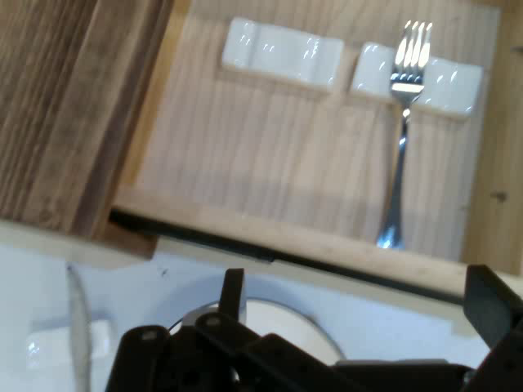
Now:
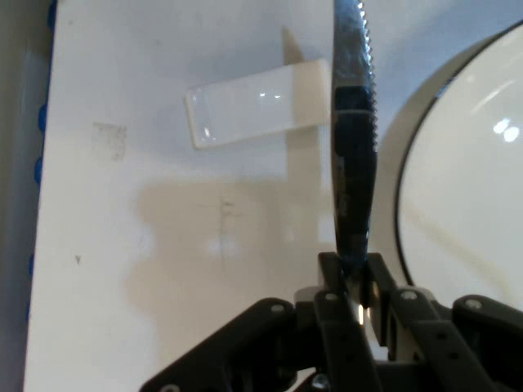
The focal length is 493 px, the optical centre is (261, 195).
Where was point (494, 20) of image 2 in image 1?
[202, 305]
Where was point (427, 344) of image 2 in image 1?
on the gripper
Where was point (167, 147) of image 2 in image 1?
[9, 373]
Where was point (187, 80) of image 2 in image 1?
[27, 332]
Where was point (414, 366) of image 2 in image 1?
on the gripper
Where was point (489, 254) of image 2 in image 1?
out of view
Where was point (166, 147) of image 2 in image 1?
[8, 373]
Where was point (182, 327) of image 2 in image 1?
out of view
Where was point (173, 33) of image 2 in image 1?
[23, 303]
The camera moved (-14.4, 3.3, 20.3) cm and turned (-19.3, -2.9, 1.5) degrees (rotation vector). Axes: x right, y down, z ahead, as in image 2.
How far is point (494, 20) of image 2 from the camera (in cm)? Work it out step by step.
In image 1: (202, 305)
Lens distortion: small
With the camera's turn undone = (202, 305) rotated by (19.3, 2.9, -1.5) degrees = (229, 138)
Shift in x = 229 - 494 = -265 px
Pixels from centre = 229 - 261 = -32 px
Depth = (focal length × move right - pixels from centre × move ahead) / shift = (493 × (-14.4) - (-32) × 20.3) / (-265) = (-7099.2 - (-649.6)) / (-265) = -6449.6 / (-265) = 24.3 cm
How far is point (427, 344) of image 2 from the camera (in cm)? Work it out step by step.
In image 1: it moves with the camera, so can't triangulate
Depth by eye ≈ 10.7 cm
